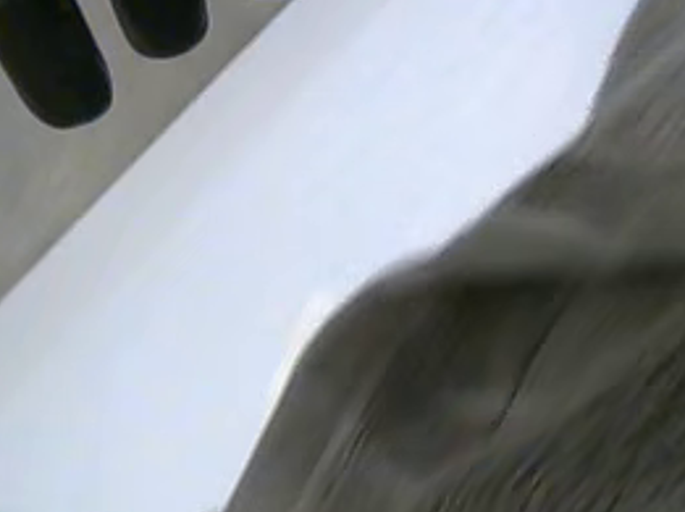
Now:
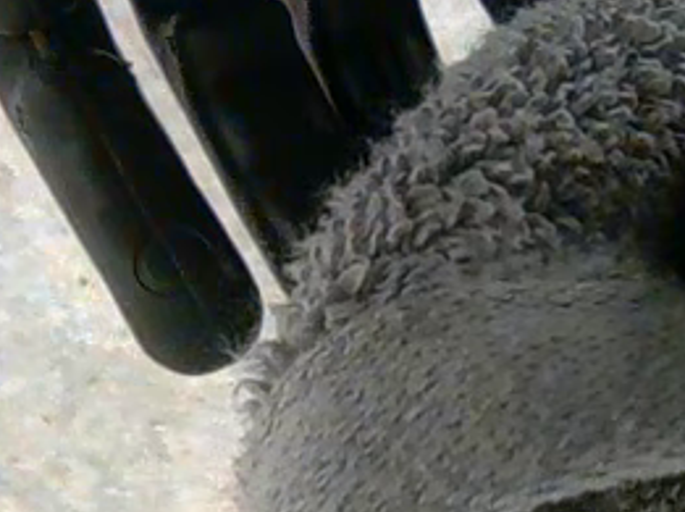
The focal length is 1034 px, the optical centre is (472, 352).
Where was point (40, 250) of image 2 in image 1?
out of view
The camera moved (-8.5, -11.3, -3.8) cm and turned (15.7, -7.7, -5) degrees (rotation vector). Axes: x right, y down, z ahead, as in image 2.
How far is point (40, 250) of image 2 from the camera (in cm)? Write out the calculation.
In image 1: out of view, so can't triangulate
Estimated depth ≈ 67.5 cm
